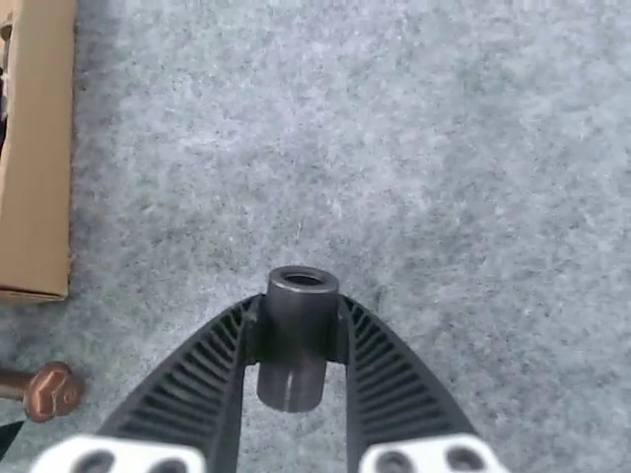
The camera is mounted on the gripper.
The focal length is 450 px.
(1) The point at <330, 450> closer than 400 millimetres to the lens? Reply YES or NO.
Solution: YES
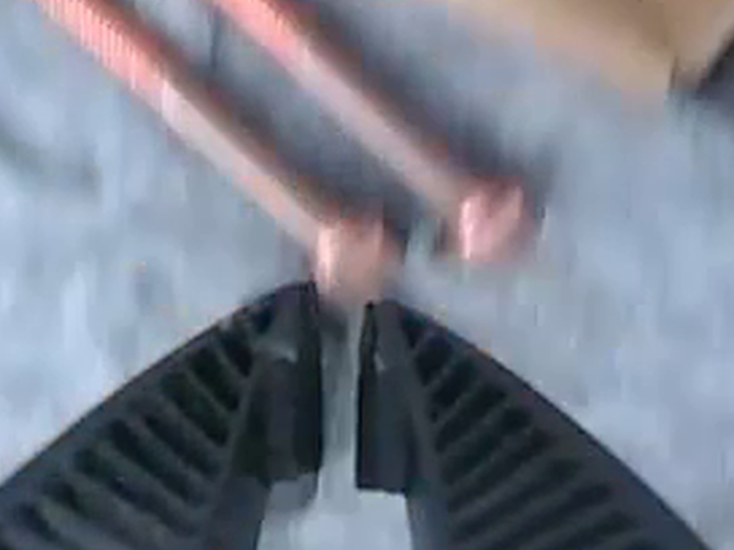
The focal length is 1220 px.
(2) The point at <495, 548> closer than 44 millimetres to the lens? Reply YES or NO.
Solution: NO
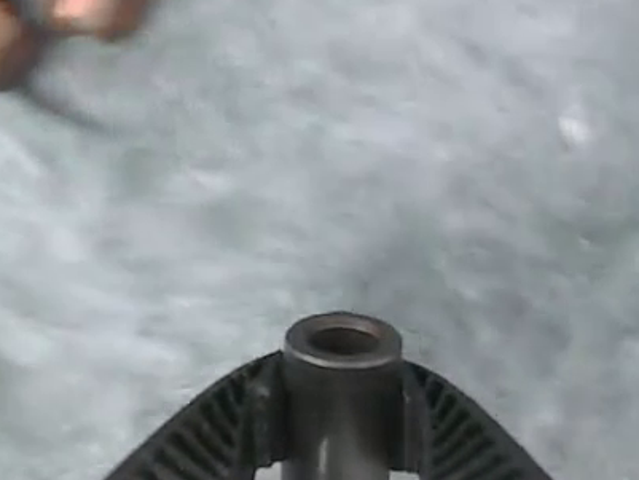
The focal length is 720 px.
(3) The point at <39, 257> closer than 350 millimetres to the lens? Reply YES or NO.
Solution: YES
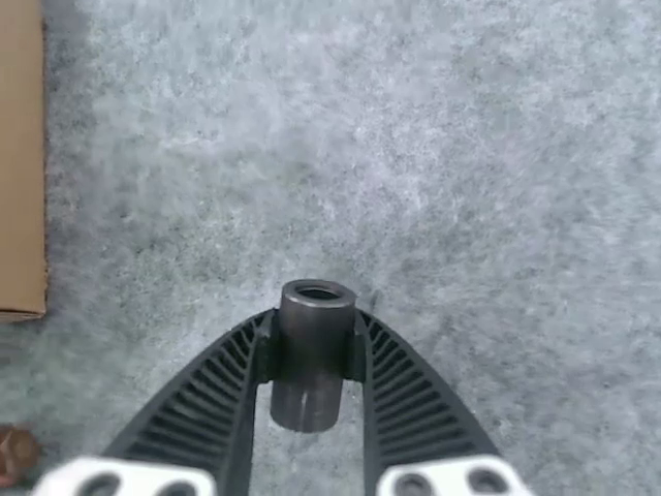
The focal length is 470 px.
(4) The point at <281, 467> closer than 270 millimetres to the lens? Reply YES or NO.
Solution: YES
